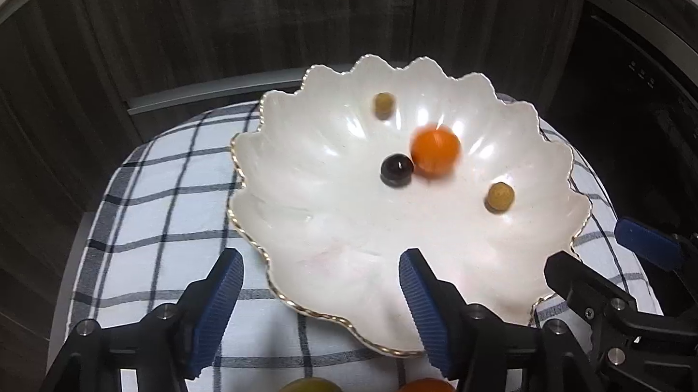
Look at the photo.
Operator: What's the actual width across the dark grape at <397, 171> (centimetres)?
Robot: Looks like 2.9 cm.
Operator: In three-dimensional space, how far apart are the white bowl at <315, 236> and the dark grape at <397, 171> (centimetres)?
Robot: About 8.9 cm apart.
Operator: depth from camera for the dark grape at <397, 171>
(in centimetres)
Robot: Approximately 24.8 cm.
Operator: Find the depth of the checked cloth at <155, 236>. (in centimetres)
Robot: Somewhere near 23.7 cm.
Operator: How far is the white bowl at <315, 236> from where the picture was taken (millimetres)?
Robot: Roughly 227 mm.
